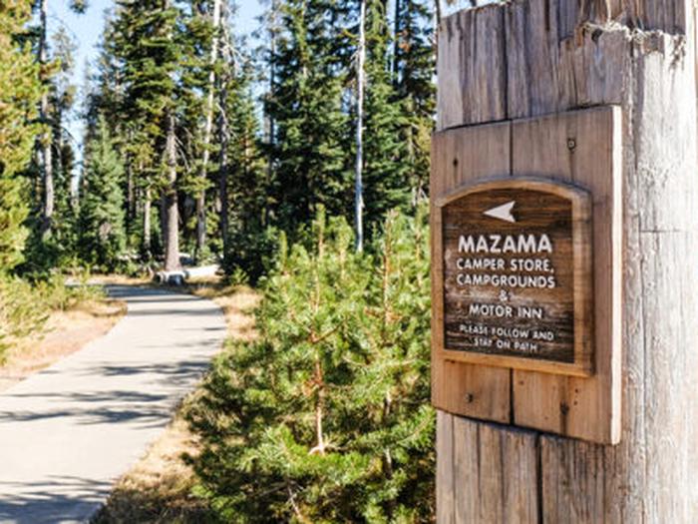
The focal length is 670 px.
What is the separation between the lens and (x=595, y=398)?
1371 millimetres

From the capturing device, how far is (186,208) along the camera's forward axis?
44.3m

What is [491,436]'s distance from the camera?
5.01 ft

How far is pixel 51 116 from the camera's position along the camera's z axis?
1491 inches

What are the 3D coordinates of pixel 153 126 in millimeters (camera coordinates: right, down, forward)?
(-7147, -4947, 24578)

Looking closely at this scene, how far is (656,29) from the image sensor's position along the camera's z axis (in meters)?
1.39

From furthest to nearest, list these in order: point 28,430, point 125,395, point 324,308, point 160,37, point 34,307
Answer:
1. point 160,37
2. point 34,307
3. point 125,395
4. point 28,430
5. point 324,308

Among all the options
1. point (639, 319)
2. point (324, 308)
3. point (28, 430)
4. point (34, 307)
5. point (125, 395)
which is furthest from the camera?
point (34, 307)

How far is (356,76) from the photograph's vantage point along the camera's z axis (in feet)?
73.4

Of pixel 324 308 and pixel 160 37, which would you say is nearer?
pixel 324 308

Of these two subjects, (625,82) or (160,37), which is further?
(160,37)

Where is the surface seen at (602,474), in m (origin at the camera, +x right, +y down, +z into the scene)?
(0.52, 0.44, 1.39)

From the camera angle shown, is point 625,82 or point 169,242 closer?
point 625,82

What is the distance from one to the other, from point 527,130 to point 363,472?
2.47m

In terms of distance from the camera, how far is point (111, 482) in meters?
5.94

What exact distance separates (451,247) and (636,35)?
58 cm

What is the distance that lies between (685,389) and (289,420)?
9.11ft

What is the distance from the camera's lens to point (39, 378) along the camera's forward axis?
1037 cm

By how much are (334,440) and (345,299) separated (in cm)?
81

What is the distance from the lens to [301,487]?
374 centimetres

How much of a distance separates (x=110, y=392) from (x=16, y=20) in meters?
8.81

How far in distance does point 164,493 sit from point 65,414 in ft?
10.3

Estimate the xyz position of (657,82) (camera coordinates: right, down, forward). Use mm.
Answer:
(633, -368, 1382)
